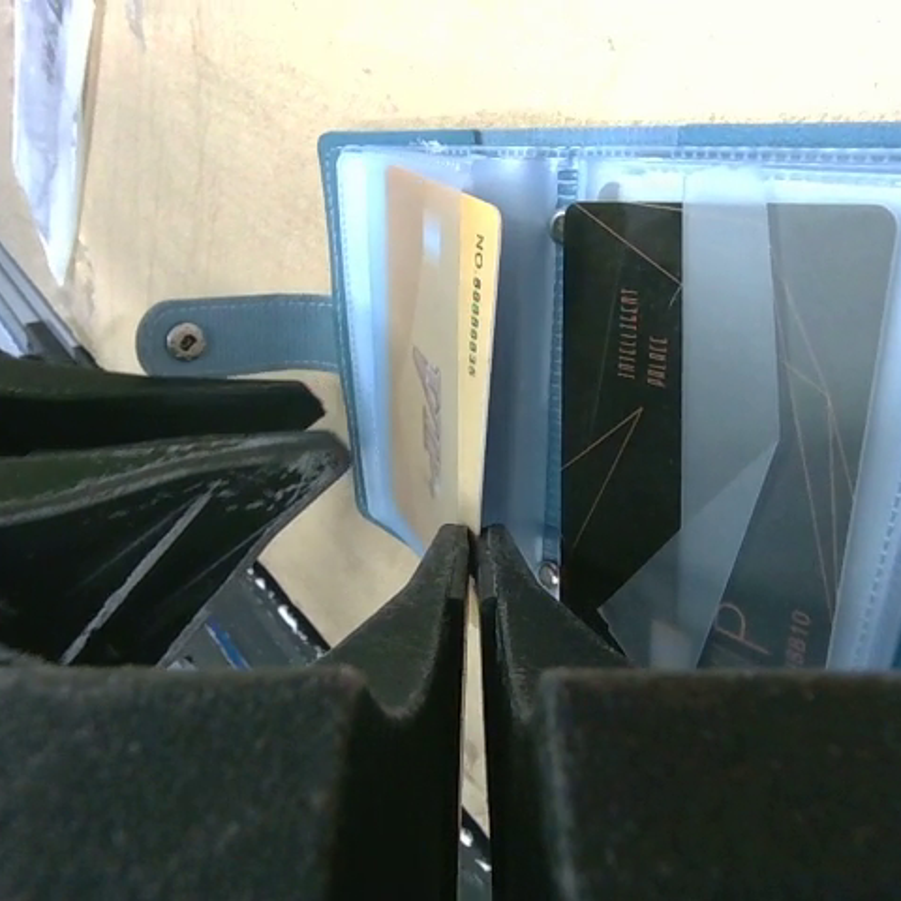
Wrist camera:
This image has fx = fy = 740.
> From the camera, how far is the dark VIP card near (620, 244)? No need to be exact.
Around 12 centimetres.
